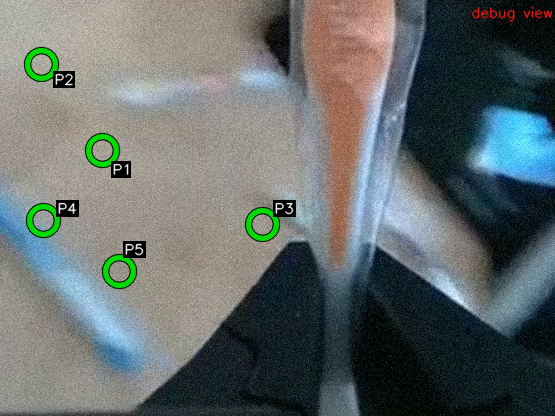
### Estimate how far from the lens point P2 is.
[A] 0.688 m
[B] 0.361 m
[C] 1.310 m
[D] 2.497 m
[B]

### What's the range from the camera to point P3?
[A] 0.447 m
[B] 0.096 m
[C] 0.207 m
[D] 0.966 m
[A]

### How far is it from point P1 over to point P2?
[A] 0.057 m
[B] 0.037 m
[A]

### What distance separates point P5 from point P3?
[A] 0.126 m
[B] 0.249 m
[A]

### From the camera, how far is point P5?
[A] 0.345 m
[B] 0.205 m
[A]

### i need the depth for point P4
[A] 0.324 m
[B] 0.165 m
[A]

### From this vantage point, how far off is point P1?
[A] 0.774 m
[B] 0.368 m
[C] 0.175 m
[B]

